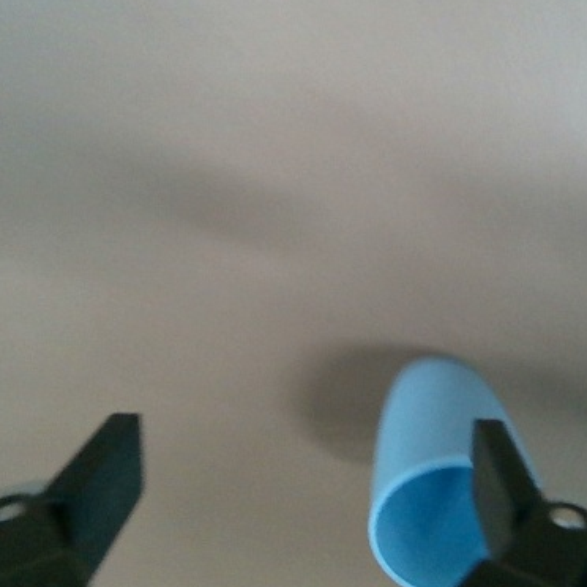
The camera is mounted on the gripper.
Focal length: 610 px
To line the gripper up with the light-blue cup, it should move 48 mm right and 94 mm down.
